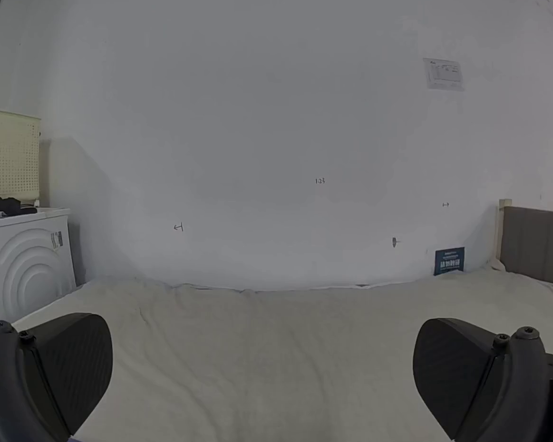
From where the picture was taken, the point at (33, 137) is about 99.3 cm away.
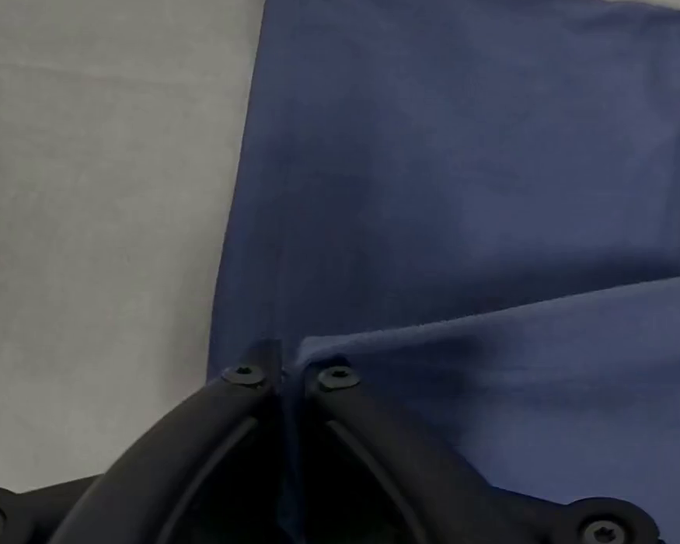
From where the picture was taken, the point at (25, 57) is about 17.0 cm away.
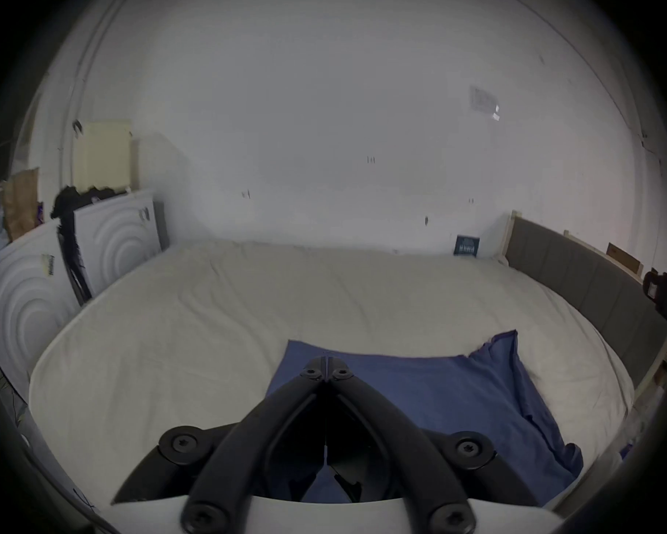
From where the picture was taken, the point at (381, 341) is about 45.9 cm away.
